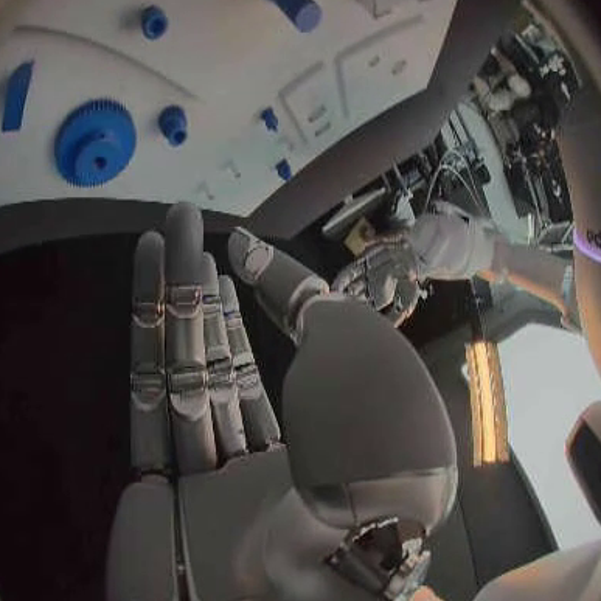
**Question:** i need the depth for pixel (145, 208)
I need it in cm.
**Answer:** About 19.6 cm from the camera.

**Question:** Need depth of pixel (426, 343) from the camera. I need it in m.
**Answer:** I'd estimate 2.565 m.

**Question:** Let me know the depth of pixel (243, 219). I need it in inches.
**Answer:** Depth: 15.8 in.

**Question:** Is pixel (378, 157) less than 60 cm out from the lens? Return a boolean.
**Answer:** True

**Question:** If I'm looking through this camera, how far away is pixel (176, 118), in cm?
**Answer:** Depth: 12.2 cm.

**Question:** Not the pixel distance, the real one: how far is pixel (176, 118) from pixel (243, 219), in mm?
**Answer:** The distance is about 279 mm.

